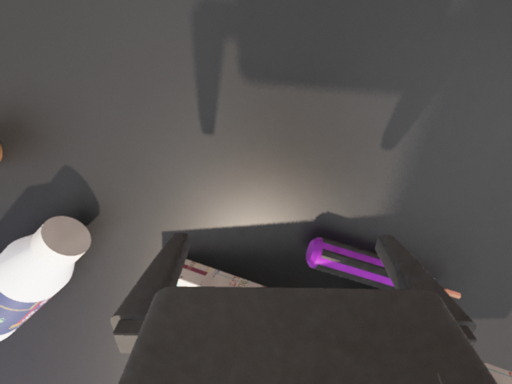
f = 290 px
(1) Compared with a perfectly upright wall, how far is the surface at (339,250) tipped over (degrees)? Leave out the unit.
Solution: 22
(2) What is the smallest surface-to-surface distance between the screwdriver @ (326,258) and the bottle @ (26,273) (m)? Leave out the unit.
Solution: 0.143
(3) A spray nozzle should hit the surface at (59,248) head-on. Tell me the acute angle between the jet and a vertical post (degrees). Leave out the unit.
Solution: 90
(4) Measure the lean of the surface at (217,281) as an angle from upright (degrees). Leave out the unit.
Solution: 0
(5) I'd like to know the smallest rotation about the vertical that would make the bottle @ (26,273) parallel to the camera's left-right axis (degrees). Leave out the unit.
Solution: 42
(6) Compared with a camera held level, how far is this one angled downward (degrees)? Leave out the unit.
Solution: 65
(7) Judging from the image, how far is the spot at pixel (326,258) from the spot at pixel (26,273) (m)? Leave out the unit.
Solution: 0.185
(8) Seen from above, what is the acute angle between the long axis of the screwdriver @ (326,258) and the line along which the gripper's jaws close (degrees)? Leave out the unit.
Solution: 17
